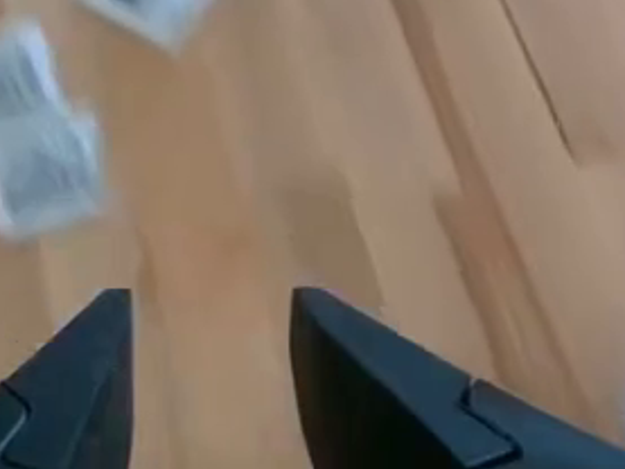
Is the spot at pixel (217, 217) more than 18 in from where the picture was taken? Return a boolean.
false
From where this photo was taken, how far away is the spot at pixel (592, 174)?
318 mm
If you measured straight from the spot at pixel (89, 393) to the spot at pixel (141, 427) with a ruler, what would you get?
229 mm
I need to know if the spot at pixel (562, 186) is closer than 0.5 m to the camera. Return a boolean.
true
